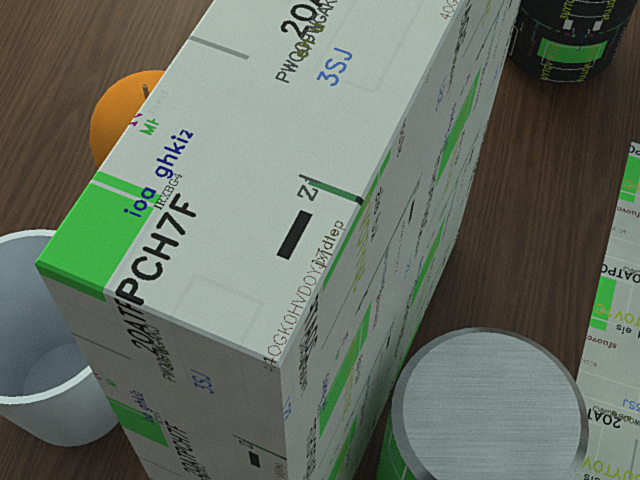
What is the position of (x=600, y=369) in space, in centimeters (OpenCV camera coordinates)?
(14.2, 6.6, 47.5)

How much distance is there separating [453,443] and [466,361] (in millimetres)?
33

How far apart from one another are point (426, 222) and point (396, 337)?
73 mm

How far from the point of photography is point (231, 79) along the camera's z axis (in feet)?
0.685

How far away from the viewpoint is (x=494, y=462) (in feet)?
1.112

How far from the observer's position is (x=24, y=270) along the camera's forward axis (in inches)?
16.62

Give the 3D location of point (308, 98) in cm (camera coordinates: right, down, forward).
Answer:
(-0.3, -3.1, 20.6)

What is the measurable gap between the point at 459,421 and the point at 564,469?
4.1 centimetres

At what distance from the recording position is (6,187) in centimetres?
52.7

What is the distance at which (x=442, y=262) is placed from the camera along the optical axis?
47.6 cm

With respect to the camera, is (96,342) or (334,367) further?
(334,367)

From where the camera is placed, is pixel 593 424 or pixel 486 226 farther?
pixel 486 226

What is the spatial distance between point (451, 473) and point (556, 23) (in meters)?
0.287

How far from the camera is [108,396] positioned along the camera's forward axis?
9.82 inches

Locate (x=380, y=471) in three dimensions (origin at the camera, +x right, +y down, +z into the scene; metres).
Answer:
(0.026, 0.100, 0.407)

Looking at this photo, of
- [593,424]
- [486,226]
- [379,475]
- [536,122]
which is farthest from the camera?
[536,122]

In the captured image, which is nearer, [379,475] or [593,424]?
[379,475]

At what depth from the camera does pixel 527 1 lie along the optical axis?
52.5cm

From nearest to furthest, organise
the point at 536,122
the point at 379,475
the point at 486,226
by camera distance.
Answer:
the point at 379,475 → the point at 486,226 → the point at 536,122

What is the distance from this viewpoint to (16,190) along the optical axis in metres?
0.526

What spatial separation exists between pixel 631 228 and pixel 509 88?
0.372 feet

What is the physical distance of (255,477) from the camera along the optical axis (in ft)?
0.834

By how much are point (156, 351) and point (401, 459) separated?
17.0 cm
